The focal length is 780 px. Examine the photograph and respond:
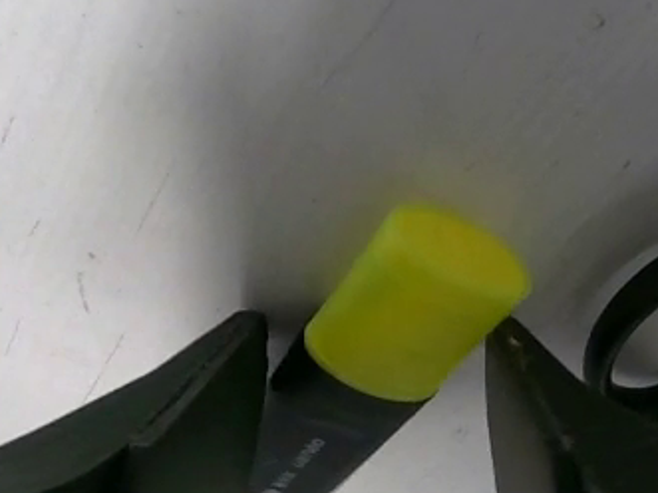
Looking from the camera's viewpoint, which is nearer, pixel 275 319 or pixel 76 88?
pixel 76 88

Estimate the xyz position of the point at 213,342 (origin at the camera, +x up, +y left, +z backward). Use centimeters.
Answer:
(-1.5, 1.8, -12.6)

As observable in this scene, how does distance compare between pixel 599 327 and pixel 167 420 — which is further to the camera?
pixel 599 327

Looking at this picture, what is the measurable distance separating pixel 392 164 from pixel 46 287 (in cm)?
7.2

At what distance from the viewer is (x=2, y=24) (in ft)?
0.378

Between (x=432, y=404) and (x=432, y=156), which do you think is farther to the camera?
(x=432, y=404)

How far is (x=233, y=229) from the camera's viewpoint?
136 millimetres

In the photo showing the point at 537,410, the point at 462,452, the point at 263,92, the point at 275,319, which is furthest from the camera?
the point at 462,452

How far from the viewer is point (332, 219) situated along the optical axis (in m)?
0.132

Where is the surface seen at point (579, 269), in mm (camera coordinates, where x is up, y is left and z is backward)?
(-4, -44, -133)

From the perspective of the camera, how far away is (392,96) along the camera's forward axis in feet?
0.378

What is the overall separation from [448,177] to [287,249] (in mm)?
32

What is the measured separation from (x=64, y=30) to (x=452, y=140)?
59 millimetres

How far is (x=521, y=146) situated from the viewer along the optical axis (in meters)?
0.118

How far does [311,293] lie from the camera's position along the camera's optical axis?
0.474 feet

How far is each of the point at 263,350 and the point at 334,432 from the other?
20 millimetres

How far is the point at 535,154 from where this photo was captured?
0.119 meters

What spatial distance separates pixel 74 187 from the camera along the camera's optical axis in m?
0.134

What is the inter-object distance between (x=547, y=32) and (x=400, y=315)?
0.048m

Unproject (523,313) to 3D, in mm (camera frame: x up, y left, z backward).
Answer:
(-12, -36, -142)

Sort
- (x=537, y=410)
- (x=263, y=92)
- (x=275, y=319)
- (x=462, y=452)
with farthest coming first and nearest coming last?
(x=462, y=452)
(x=275, y=319)
(x=263, y=92)
(x=537, y=410)

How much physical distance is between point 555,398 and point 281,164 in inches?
2.22

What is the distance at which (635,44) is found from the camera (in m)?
0.105
